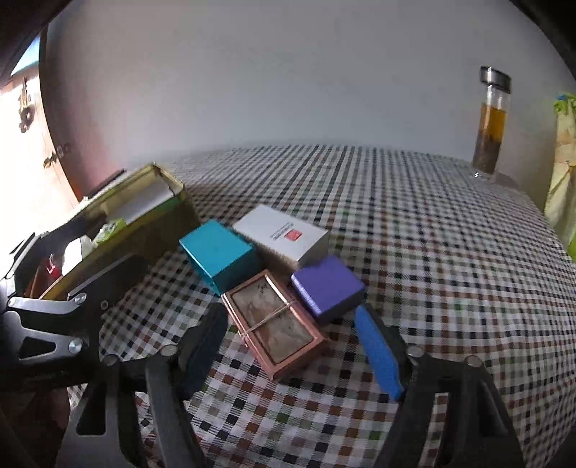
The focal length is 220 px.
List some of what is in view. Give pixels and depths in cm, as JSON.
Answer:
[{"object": "copper-framed case", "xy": [277, 326], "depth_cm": 12.4}, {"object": "purple block", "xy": [325, 288], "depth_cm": 13.6}, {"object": "teal brick", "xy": [219, 254], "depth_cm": 15.3}, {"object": "white box", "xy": [284, 234], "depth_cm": 16.9}]

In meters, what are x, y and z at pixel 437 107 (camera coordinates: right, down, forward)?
(0.261, -0.248, 0.267)

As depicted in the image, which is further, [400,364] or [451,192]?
[451,192]

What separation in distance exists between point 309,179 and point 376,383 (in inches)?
9.68

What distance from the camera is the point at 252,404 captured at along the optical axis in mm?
102

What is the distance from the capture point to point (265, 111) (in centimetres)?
36.9

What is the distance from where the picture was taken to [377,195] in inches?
9.45

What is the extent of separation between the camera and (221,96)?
1.183ft

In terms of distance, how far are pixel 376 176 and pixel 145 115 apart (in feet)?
1.91

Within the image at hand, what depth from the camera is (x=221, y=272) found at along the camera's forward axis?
142 millimetres

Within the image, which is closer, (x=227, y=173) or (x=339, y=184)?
(x=339, y=184)

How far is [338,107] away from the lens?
33.3 cm

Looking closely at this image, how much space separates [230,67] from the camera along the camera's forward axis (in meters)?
0.31

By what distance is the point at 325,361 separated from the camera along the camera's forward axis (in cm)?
11.9

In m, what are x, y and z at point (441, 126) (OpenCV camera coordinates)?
(0.276, -0.222, 0.290)

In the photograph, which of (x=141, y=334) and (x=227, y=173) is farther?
(x=227, y=173)

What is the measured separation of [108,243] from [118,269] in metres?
0.11

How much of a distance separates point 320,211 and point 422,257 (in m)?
0.11
